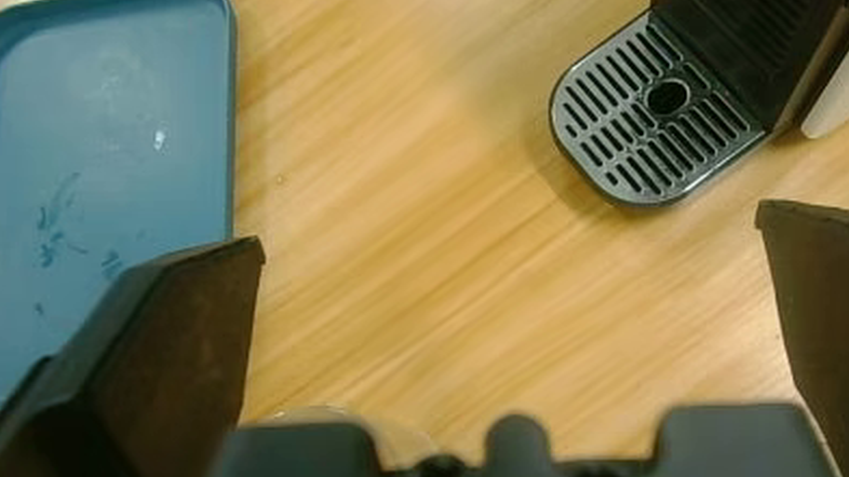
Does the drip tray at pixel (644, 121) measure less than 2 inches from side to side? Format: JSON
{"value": false}

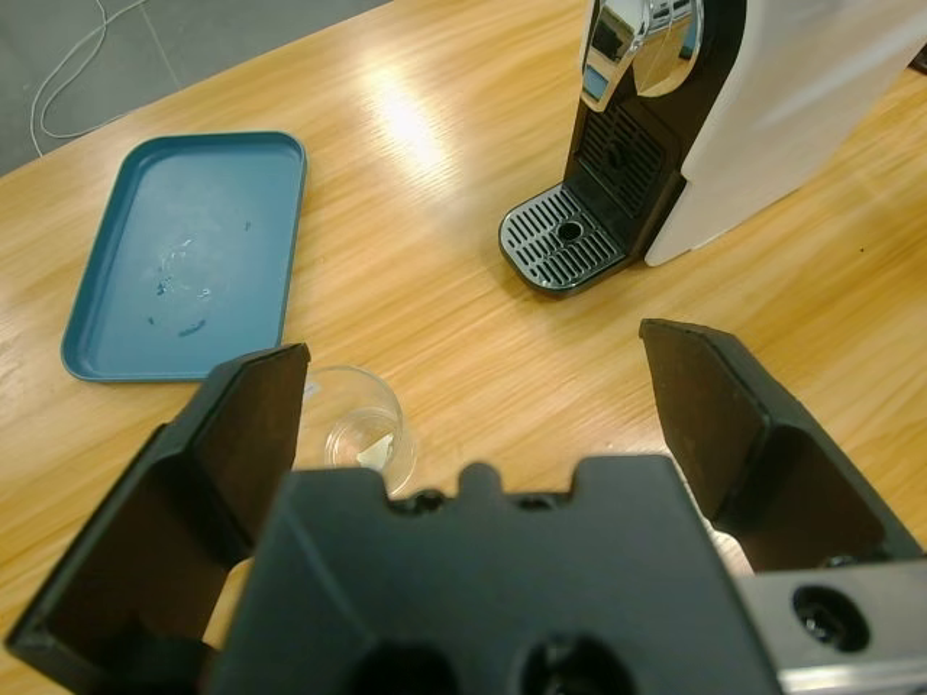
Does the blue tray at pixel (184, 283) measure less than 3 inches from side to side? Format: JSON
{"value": false}

